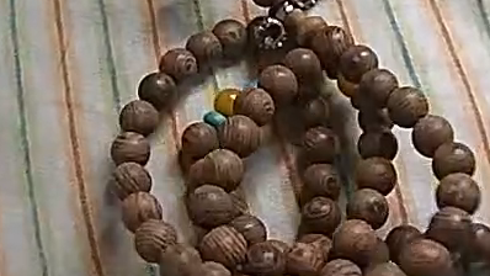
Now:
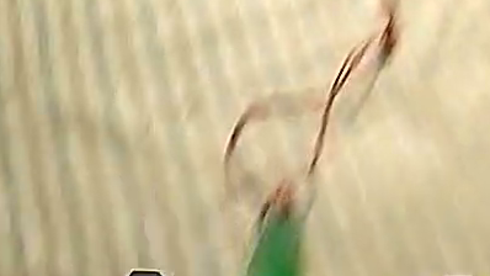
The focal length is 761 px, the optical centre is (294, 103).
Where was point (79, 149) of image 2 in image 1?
[422, 21]
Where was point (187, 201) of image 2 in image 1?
out of view
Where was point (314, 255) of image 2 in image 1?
out of view
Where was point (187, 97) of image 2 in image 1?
out of view
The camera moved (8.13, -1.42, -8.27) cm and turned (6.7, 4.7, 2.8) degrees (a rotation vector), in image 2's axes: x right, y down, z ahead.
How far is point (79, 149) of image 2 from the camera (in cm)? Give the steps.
In image 1: (422, 21)
Lens distortion: too large to triangulate
Estimated depth ~ 23.5 cm
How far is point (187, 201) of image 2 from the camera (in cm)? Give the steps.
In image 1: out of view, so can't triangulate
Estimated depth ~ 23.0 cm
